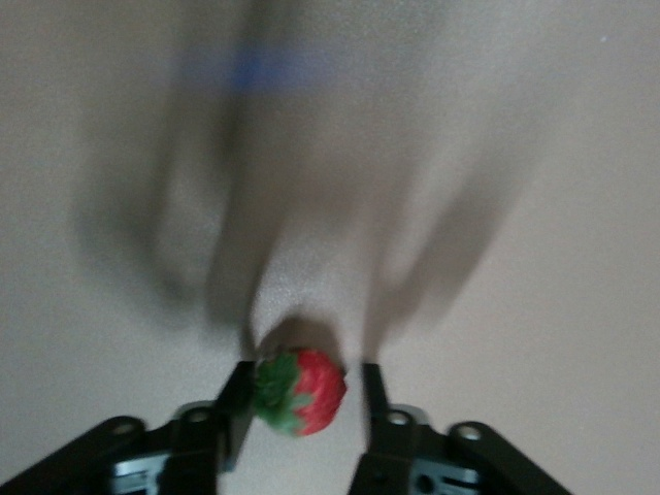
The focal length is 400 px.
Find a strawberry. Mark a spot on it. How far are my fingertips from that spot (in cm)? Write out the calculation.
Where the fingertips would meet: pixel (308, 402), depth ≈ 16.4 cm
Strawberry: pixel (300, 392), depth ≈ 13.7 cm
Forward = object depth − fingertip depth = 13.7 − 16.4 = -2.7 cm
Right of the fingertips ≈ -0.1 cm
Down from the fingertips ≈ -1.4 cm
Total distance = √(forward² + right² + down²) = √((-2.7)² + (-0.1)² + (-1.4)²) = 3.0 cm
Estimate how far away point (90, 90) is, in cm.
11.1
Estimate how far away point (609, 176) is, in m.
0.13
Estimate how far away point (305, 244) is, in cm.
13.5
